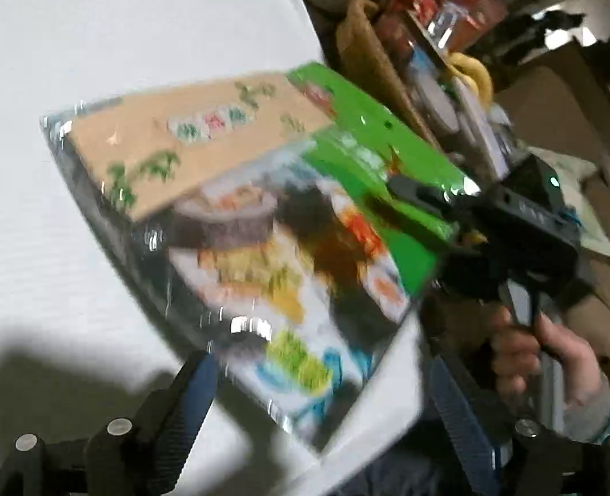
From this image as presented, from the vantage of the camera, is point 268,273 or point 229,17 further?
point 229,17

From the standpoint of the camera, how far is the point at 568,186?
1.05m

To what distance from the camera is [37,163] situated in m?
0.14

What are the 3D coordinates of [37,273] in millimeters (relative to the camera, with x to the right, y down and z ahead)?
(-121, 10, 126)

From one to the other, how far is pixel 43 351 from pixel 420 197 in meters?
0.22

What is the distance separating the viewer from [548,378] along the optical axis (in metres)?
0.19

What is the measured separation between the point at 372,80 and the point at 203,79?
0.562 ft

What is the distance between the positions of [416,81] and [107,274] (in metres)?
0.34

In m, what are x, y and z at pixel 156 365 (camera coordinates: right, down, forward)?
(-0.072, 0.055, 0.153)

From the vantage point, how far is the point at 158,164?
0.17 metres

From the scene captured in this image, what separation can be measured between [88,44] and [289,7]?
11.23 inches

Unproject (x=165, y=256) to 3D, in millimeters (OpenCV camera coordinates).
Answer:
(-61, 3, 146)

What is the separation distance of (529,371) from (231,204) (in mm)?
221

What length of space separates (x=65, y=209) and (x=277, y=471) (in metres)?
0.18

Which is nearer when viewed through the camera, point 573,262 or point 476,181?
point 573,262

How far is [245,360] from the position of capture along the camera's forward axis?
0.454 ft

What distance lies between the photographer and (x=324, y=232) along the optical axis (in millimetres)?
193

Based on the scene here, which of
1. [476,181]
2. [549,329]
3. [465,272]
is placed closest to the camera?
[549,329]

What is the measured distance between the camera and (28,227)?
0.421 feet

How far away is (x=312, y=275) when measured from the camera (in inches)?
6.86

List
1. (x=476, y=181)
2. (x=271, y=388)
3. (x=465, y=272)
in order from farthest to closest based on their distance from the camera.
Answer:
1. (x=476, y=181)
2. (x=465, y=272)
3. (x=271, y=388)

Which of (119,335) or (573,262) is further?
(573,262)

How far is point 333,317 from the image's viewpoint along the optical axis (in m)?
0.17
